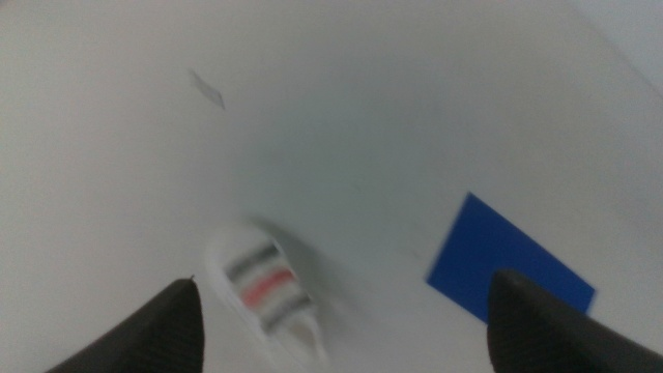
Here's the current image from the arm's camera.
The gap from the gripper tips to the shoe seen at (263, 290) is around 21.3 centimetres.
